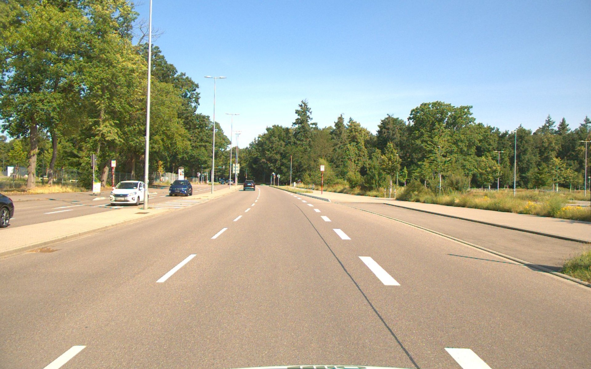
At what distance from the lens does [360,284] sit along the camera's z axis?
24.3 feet

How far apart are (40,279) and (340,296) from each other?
4653 millimetres

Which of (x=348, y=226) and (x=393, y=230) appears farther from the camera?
(x=348, y=226)

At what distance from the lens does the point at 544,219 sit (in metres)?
20.1

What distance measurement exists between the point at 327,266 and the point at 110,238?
7.00 meters

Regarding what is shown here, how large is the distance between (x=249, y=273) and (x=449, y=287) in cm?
313

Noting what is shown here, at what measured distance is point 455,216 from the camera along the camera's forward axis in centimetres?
2164

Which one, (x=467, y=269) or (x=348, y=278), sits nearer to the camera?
(x=348, y=278)

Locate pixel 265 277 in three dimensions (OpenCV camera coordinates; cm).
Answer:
(-54, 144, 782)

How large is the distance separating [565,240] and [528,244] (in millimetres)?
1495

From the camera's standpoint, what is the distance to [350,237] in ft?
43.7

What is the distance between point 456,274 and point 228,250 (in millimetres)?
4869

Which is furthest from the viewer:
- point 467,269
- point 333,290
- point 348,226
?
point 348,226

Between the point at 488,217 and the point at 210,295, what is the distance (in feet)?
54.0

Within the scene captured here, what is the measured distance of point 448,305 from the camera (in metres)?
6.23

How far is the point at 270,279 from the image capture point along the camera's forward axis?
7.84 meters

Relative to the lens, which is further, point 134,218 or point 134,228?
point 134,218

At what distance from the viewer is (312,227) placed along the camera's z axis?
15.9 metres

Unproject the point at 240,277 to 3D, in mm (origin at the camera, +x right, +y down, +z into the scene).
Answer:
(-938, 1433, 7801)

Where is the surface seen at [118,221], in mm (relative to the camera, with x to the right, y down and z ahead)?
(-6176, 1290, 16898)

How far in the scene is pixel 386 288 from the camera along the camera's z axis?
7.10 m

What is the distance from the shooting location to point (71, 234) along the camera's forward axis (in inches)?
513

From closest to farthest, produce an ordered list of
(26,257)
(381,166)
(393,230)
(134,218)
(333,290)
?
1. (333,290)
2. (26,257)
3. (393,230)
4. (134,218)
5. (381,166)
